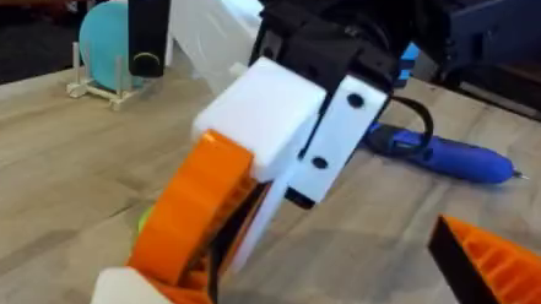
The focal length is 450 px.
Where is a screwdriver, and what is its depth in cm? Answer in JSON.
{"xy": [465, 161], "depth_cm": 57.1}
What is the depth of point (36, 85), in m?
0.637
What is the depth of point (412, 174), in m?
0.587
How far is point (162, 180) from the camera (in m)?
0.493
